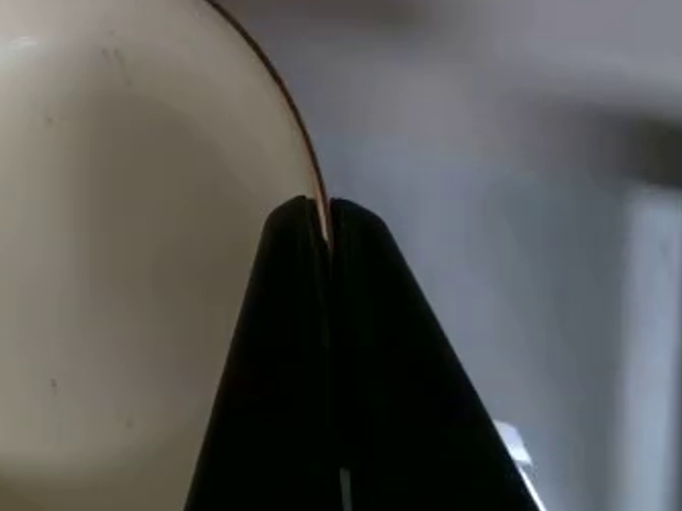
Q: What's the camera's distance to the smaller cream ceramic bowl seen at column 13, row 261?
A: Somewhere near 6.6 in.
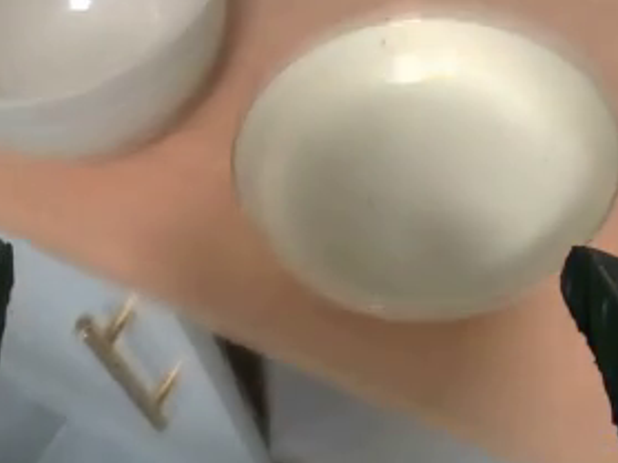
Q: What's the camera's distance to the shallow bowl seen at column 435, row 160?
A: Somewhere near 11.9 in.
